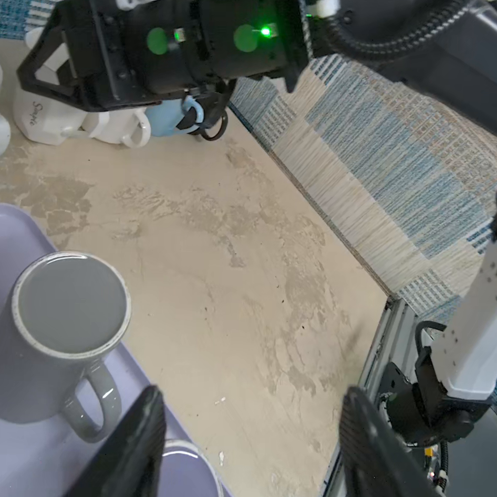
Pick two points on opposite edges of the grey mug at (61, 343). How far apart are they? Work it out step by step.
Real span ≈ 12.7 cm
Edges: (42, 419), (85, 253)
Span in pixels = √((85 − 42)² + (419 − 253)²) = 171 px
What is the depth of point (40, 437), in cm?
27.7
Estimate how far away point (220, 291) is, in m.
0.48
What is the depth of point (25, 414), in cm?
26.4
